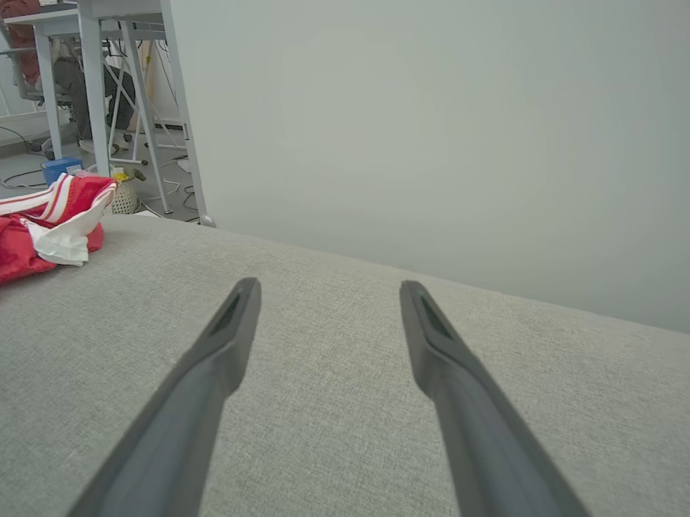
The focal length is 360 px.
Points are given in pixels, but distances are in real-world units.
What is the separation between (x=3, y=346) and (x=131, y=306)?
10.1 cm

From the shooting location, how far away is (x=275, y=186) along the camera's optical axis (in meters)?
0.664

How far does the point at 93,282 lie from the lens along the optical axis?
1.120 feet

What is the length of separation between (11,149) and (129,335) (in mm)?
2793

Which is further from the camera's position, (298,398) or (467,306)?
(467,306)

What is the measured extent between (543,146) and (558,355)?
0.927ft

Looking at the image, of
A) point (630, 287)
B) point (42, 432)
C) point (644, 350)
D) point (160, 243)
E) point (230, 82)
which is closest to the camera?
point (42, 432)

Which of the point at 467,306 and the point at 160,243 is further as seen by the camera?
the point at 160,243

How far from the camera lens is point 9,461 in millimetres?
187

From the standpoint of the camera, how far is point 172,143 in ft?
7.541

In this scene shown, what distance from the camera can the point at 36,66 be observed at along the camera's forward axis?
5.696 ft

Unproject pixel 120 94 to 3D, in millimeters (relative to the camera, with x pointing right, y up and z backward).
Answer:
(-1340, 984, -1980)

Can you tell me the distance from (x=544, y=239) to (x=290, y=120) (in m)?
0.428

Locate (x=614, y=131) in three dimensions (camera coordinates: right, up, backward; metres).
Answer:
(0.310, 0.147, -0.420)

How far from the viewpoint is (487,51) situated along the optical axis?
1.429 ft

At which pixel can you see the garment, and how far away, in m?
[6,237], 0.322 m

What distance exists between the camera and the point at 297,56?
536mm

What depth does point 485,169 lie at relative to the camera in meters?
0.497
